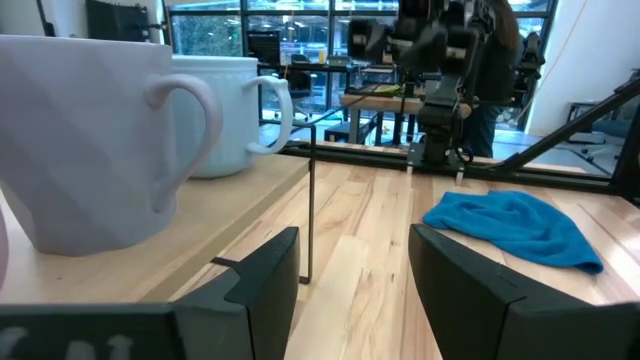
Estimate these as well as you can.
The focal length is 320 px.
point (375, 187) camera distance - 65 cm.
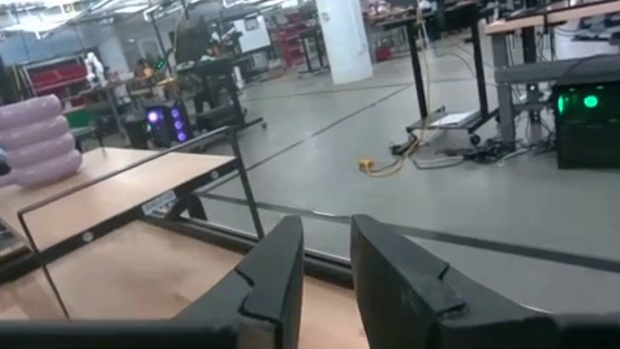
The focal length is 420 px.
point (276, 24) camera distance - 548 cm.
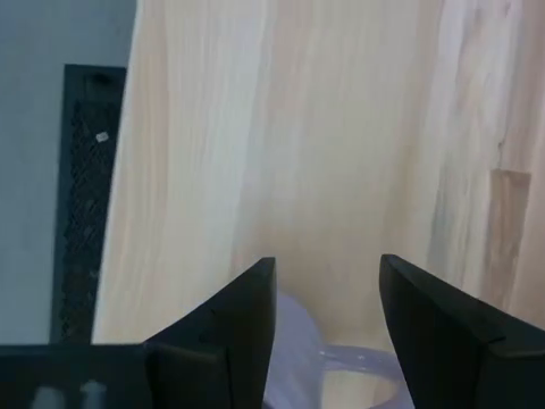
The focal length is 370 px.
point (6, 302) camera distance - 143 cm.
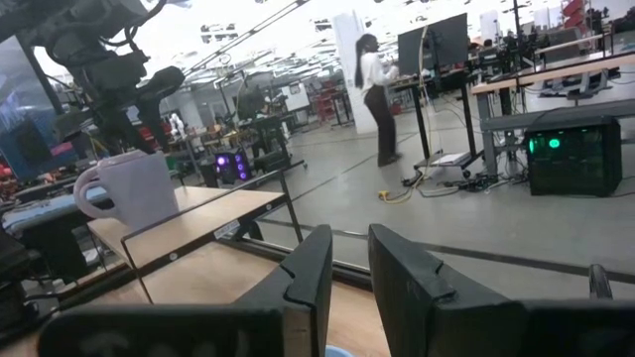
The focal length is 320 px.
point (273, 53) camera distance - 535 cm.
